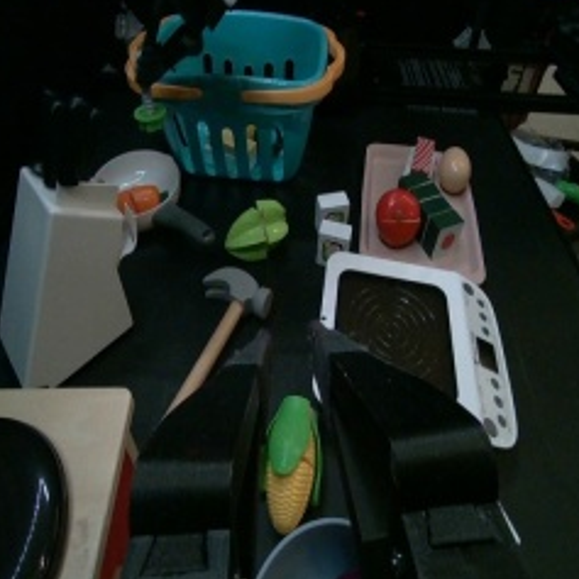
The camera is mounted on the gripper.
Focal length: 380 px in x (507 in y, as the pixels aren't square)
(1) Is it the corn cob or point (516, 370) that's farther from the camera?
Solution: point (516, 370)
